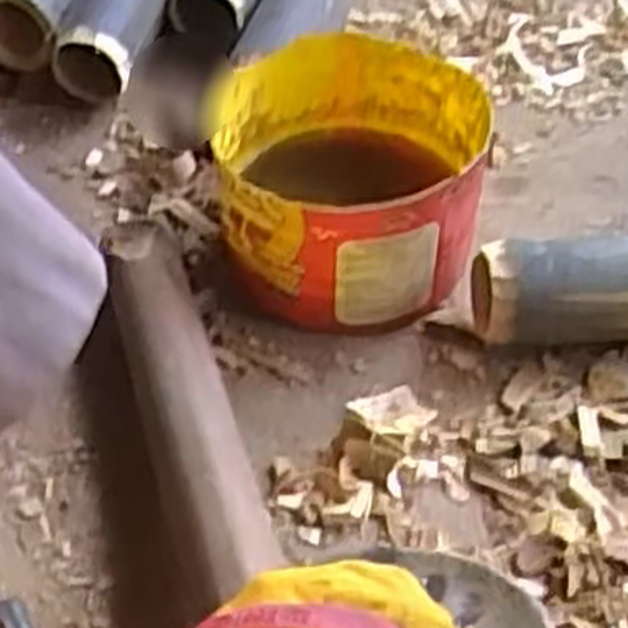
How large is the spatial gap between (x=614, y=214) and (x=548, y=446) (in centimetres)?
17.7

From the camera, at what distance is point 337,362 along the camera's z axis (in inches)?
25.50

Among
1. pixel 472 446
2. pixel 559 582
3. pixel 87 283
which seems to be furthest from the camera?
pixel 472 446

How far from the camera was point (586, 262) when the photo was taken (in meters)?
0.608

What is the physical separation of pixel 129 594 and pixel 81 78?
374 mm

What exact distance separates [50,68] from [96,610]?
389mm

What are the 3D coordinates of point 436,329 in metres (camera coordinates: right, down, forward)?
(0.067, 0.009, 0.653)

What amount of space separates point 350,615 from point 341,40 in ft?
1.178

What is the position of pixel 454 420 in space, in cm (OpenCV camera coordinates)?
(7.2, 5.5, 61.1)

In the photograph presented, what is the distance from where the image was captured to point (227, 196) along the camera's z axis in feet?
2.052

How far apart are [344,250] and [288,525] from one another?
139mm

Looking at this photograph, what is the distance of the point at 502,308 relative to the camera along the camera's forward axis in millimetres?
604

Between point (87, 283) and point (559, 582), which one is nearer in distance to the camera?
point (87, 283)

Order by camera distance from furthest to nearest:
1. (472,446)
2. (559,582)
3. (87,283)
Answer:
(472,446) > (559,582) > (87,283)

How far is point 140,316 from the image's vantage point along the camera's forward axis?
60.9 centimetres

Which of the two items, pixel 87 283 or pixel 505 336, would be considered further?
pixel 505 336

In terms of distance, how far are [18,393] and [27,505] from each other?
0.277 m

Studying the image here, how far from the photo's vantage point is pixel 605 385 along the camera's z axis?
2.038 ft

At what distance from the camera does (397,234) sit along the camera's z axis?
596 millimetres

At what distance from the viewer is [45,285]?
33.3 cm

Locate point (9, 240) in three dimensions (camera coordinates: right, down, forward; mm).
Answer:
(-84, -20, 325)

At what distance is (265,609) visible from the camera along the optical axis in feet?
1.450
